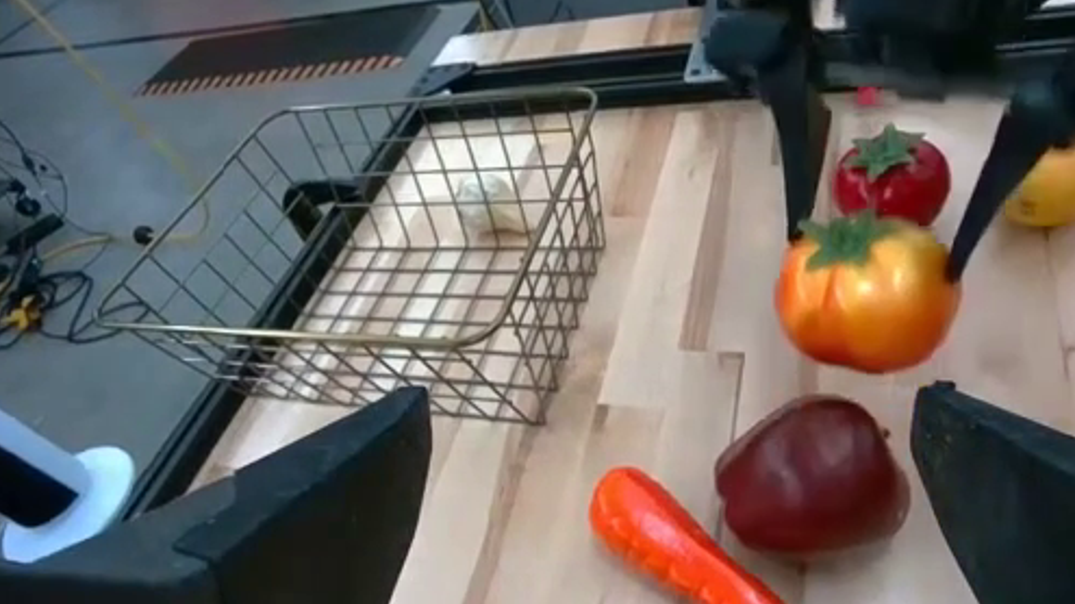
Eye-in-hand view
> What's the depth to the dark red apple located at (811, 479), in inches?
It's about 12.0 inches away.
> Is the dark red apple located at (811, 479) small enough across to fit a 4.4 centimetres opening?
No
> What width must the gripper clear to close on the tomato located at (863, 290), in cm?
That'd be about 7.6 centimetres.
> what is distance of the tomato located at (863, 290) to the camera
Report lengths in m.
Close to 0.298 metres.
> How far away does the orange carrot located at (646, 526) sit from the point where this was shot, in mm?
About 342 millimetres.
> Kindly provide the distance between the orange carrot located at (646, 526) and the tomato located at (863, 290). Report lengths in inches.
6.0 inches
